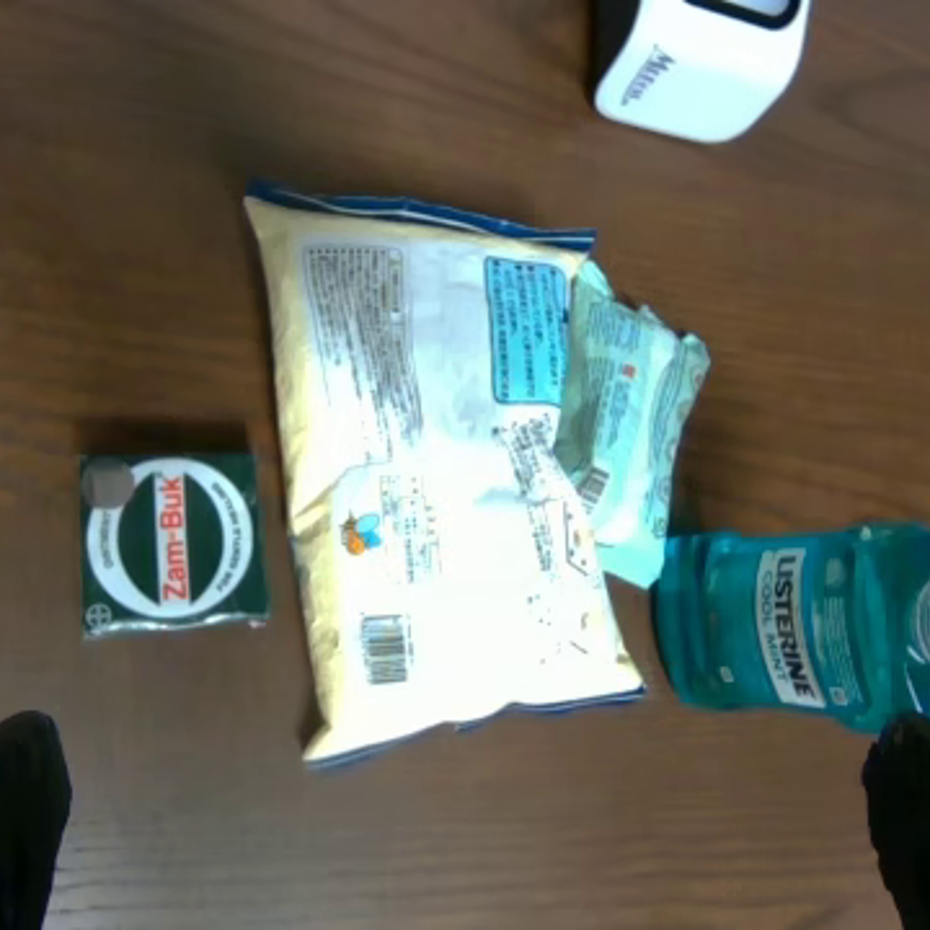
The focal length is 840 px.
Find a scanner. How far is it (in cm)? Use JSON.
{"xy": [698, 60], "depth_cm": 38.0}
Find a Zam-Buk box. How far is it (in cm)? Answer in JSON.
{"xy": [166, 541], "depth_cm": 29.1}
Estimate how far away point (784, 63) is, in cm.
38.9
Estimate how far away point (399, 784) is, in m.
0.330
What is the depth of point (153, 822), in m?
0.298
